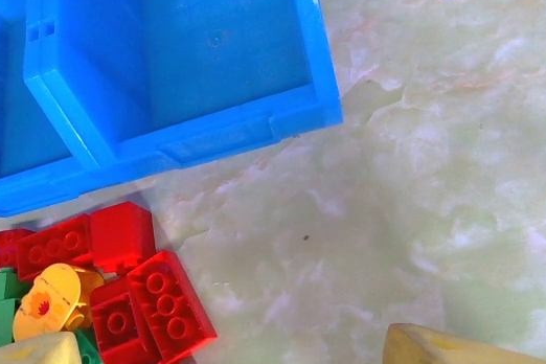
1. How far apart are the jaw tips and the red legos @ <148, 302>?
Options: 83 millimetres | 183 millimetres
183 millimetres
